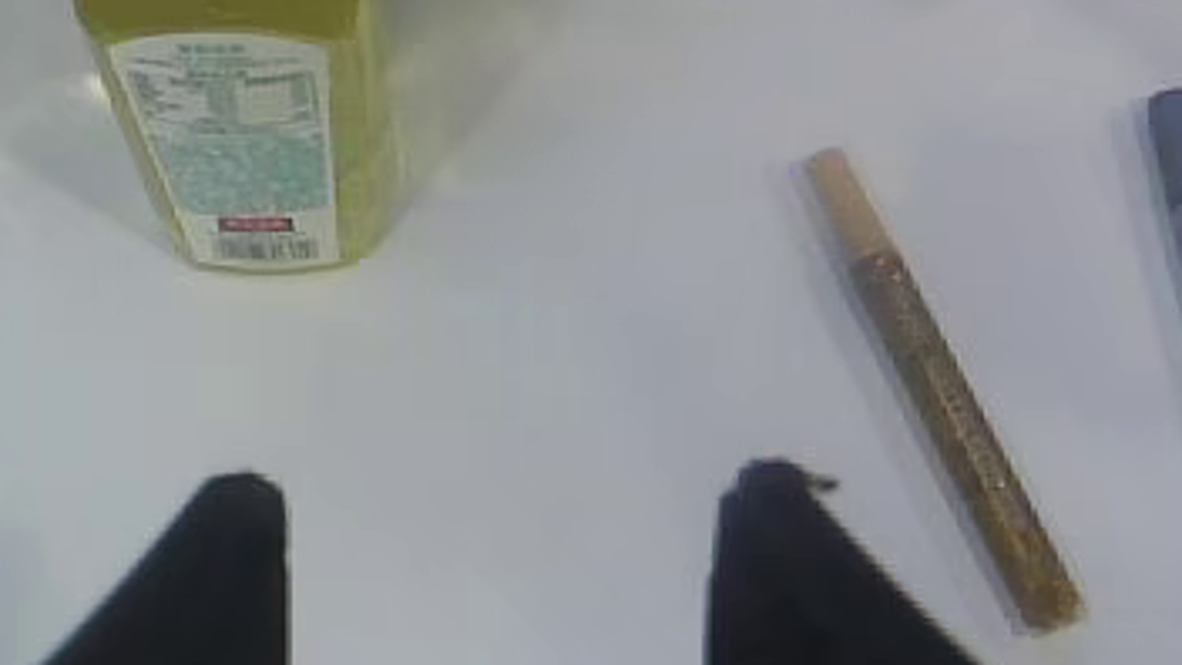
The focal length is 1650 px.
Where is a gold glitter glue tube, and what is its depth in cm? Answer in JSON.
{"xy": [941, 391], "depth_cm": 40.9}
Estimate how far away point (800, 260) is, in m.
0.435
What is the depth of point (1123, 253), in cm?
43.7
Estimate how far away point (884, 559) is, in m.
0.402
